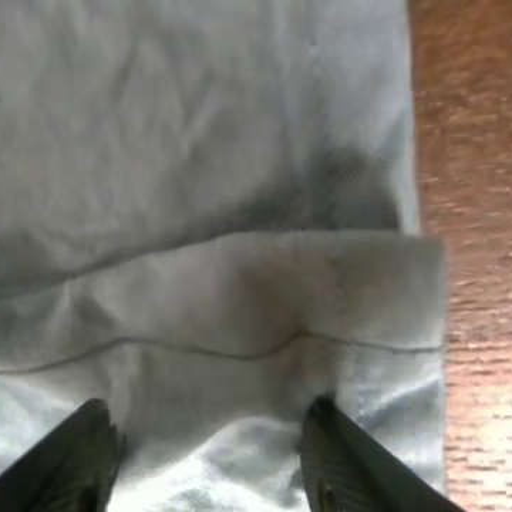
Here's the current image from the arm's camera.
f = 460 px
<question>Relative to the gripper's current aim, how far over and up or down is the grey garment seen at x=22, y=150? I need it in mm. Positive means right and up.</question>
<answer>-40, 50</answer>
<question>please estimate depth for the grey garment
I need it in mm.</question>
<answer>101</answer>
